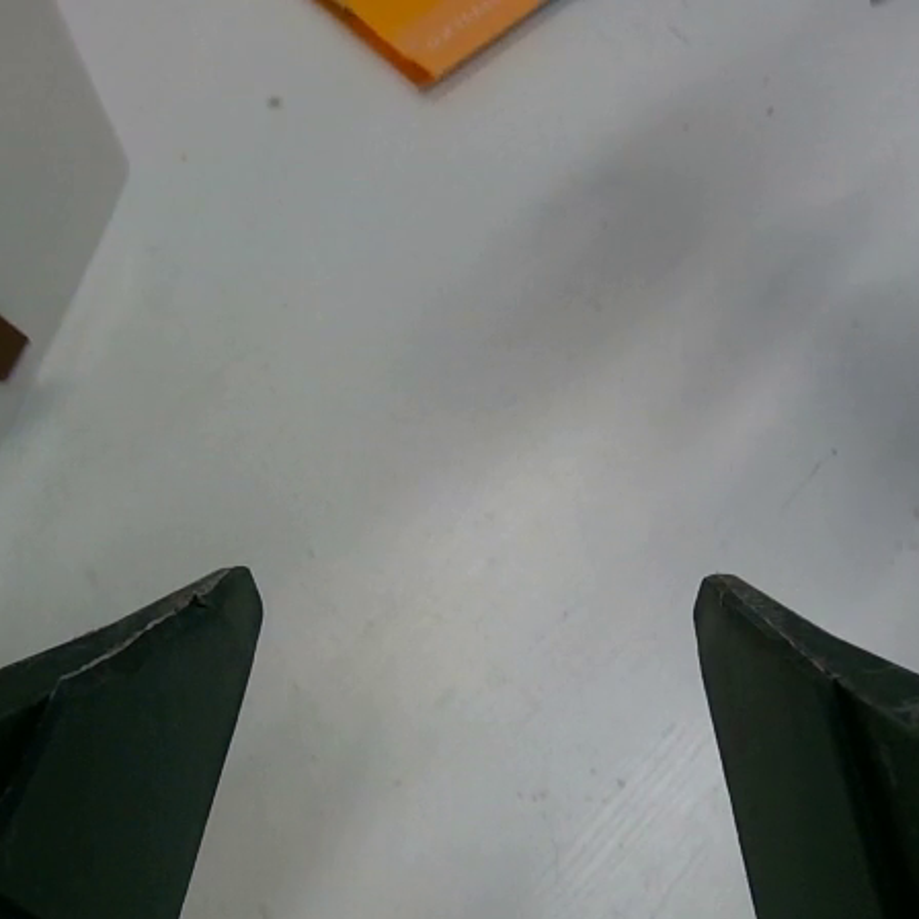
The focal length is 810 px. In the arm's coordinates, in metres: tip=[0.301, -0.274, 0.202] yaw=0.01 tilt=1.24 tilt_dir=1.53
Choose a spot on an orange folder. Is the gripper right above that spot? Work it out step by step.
Orange folder: pixel (427, 40)
Where the gripper would land: (431, 701)
Gap right in the picture ≈ -0.015 m
Gap up in the picture ≈ 0.333 m
Picture right, in the arm's axes = (cos(yaw), sin(yaw)) = (cos(0.01), sin(0.01)) = (1.000, 0.010)
Picture up, in the arm's axes = (-sin(yaw), cos(yaw)) = (-0.010, 1.000)
Move = gap right * picture right + gap up * picture up = -0.015 * (1.000, 0.010) + 0.333 * (-0.010, 1.000) = (-0.018, 0.333) m
Goal = tip + move = (0.301, -0.274) + (-0.018, 0.333) = (0.283, 0.059) m
Length of the move = sqrt((-0.018)^2 + 0.333^2) = 0.333 m
Lined up (within 0.02 m)? 0.333 >= 0.02, so no
